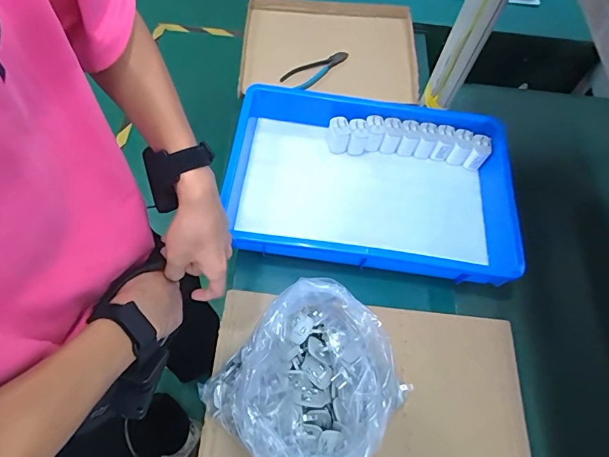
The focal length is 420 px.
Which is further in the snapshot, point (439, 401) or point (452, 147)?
point (452, 147)

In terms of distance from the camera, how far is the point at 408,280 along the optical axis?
0.662 meters

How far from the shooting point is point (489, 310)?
0.672m

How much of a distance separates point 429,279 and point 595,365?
26.8 cm

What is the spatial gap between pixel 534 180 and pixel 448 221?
352 millimetres

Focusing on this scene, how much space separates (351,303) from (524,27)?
101.0cm

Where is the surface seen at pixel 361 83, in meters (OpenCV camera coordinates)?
(0.122, -0.310, 0.888)

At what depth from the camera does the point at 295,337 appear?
512mm

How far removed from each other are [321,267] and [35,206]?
416mm

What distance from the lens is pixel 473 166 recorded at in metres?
0.744

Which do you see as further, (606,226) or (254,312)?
(606,226)

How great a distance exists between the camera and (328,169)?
73.5cm

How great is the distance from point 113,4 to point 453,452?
0.630 metres

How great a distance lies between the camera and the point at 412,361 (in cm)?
60.5

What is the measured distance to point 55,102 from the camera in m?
0.305

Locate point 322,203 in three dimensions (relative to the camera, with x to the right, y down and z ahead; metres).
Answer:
(0.030, -0.043, 0.718)

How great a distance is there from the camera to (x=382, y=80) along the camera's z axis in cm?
86.4

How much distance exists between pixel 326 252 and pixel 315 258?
27 millimetres

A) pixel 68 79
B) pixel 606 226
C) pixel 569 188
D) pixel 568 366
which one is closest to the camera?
pixel 68 79

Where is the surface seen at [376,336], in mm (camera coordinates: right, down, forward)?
(82, 123, 482)

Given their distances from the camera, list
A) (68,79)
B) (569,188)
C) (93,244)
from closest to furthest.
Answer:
(68,79) → (93,244) → (569,188)

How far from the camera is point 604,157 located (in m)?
0.839

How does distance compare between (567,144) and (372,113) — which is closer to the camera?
(372,113)
